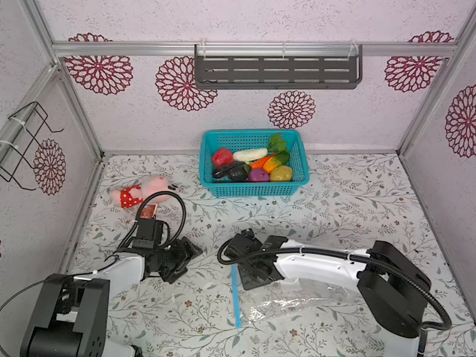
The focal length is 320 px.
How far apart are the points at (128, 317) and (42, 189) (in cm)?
44.7
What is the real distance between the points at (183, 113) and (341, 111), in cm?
56.4
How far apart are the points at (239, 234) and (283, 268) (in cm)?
14.6
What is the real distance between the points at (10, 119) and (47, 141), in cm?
17.4
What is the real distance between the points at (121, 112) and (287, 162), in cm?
62.5
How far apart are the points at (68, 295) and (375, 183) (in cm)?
101.2
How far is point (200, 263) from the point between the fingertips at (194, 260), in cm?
3.1
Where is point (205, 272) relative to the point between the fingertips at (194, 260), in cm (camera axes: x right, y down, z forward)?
3.2, 3.5, 0.1
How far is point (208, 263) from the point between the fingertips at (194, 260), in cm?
4.8
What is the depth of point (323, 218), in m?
1.050
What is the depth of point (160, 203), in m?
1.070
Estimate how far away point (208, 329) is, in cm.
83.2
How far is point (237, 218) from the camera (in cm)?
105.0
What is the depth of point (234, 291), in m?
0.890
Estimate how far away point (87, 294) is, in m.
0.463
